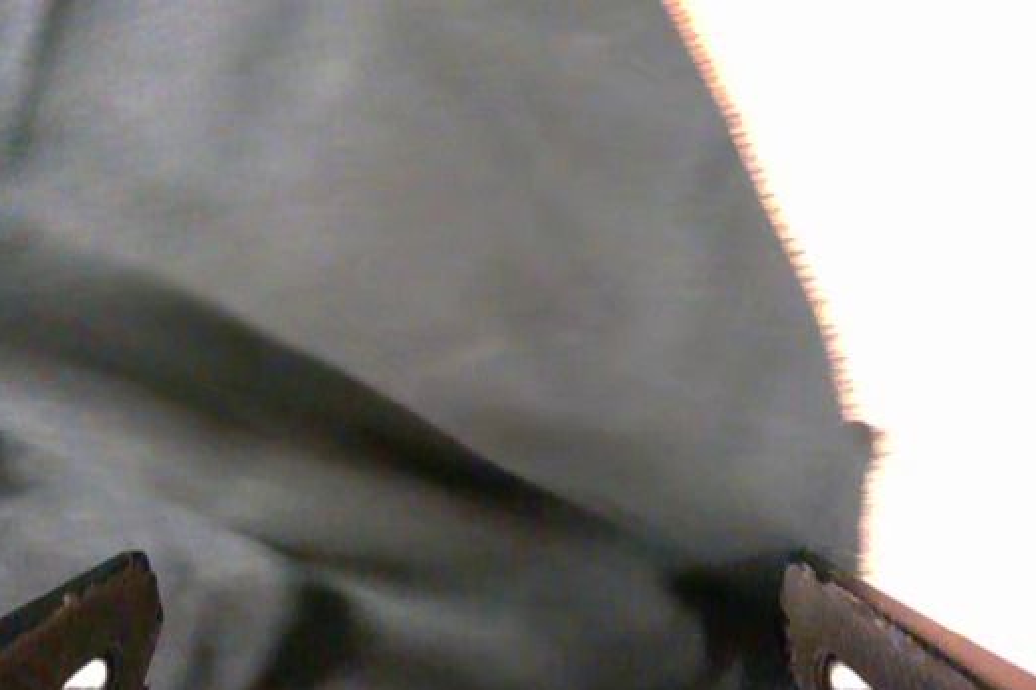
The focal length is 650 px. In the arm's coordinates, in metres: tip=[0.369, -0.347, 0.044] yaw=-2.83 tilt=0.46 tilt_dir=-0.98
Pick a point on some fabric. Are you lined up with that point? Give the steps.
Fabric: pixel (324, 316)
Where the gripper would land: (492, 522)
Error right in the image ≈ -0.035 m
Error up in the image ≈ 0.042 m
Image right, in the arm's axes = (cos(yaw), sin(yaw)) = (cos(-2.83), sin(-2.83)) = (-0.952, -0.307)
Image up, in the arm's axes = (-sin(yaw), cos(yaw)) = (0.307, -0.952)
Move = error right · image right + error up · image up = -0.035 · (-0.952, -0.307) + 0.042 · (0.307, -0.952) = (0.046, -0.029) m
New position = tip + move = (0.369, -0.347) + (0.046, -0.029) = (0.415, -0.376) m
Length of the move = √(0.046² + (-0.029)²) = 0.054 m
Lined up (within 0.02 m)? 0.054 ≥ 0.02, so no
